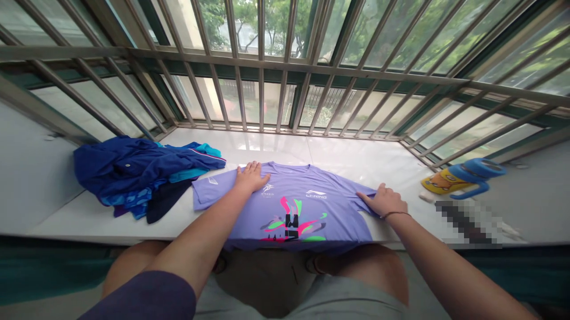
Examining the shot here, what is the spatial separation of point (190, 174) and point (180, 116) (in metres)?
0.564

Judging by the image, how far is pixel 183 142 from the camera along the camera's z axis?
902mm

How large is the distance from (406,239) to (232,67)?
3.098ft

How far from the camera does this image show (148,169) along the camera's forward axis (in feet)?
1.420

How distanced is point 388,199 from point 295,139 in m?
0.651

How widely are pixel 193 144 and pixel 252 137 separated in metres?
0.335

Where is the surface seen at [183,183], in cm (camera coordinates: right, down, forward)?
(-36.3, 13.6, 51.5)

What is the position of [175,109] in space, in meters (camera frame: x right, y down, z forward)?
(-0.600, -0.351, 0.789)

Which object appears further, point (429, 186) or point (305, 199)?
point (429, 186)

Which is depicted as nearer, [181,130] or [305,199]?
[305,199]

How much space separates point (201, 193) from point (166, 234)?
163 mm

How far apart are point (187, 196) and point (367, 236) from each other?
60.9 centimetres

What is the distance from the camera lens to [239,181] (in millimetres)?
500

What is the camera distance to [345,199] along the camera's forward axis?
1.693 ft

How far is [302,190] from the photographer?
0.536 meters

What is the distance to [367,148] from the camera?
94.5 centimetres

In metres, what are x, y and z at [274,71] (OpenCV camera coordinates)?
(-0.029, -0.495, 0.610)

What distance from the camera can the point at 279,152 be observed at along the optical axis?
1074mm

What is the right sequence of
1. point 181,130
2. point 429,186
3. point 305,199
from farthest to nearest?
point 181,130
point 429,186
point 305,199

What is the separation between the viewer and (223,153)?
1062 mm

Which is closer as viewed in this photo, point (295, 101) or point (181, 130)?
point (295, 101)

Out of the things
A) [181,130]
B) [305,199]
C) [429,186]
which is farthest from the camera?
[181,130]

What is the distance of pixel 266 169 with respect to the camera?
607 millimetres
